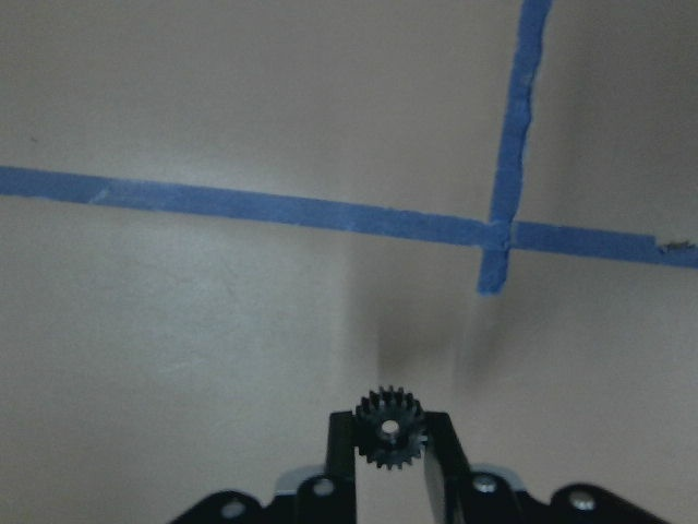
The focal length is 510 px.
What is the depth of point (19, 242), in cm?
18.1
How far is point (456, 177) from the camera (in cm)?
17.5
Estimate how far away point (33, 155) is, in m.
0.18
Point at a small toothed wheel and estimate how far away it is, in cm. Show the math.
Pixel: (390, 428)
Endpoints: (386, 390), (393, 465)
Size in the image = √((393 - 386)² + (465 - 390)²) = 75 px
True size ≈ 2.1 cm
Distance = focal length × true size / size in the image = 510 × 2.1 / 75 = 14.3 cm
